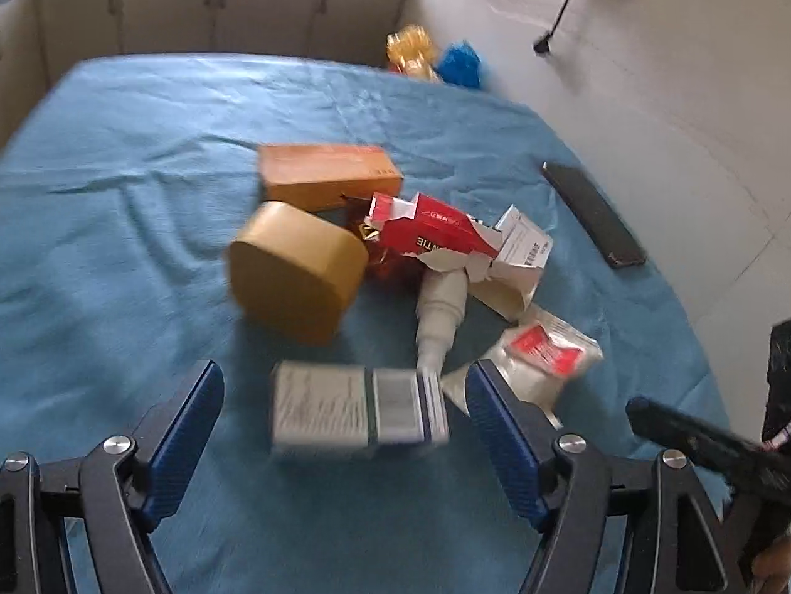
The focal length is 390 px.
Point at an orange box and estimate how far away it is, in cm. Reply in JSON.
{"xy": [329, 174], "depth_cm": 27.4}
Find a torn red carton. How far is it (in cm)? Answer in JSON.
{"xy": [433, 231], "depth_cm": 22.8}
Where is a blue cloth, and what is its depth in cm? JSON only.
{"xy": [66, 284], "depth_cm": 19.3}
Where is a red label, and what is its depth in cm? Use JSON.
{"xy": [536, 356], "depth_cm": 18.8}
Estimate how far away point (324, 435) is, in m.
0.147
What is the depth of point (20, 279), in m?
0.184
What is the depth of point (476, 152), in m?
0.405
